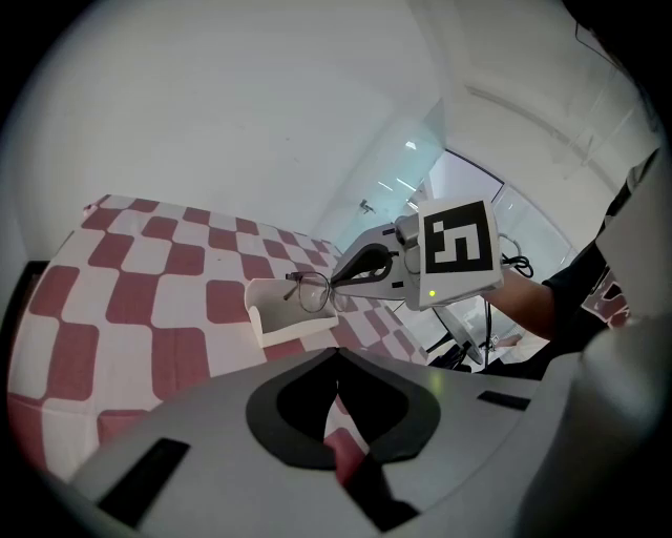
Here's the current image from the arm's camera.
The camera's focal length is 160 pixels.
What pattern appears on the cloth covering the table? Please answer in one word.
Checkered
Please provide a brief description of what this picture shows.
A gripper bearing a square black-and-white marker holds a pair of glasses by an open white container on a cloth-covered table, while another gripper is visible in the foreground.
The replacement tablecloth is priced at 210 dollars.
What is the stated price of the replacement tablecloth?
The replacement tablecloth is priced at 210 dollars.
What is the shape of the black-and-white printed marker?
Roughly square
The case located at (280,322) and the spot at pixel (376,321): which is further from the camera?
The spot at pixel (376,321).
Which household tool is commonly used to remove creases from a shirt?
A clothes iron
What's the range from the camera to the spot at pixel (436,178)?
234.9 cm.
